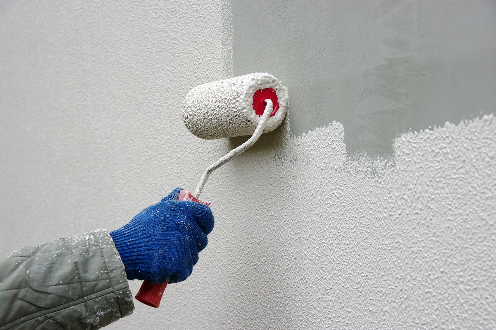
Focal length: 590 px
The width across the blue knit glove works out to 11.9 cm.
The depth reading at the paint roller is 68.6 cm.
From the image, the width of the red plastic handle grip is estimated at 3.5 cm.
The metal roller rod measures 0.9 cm across.
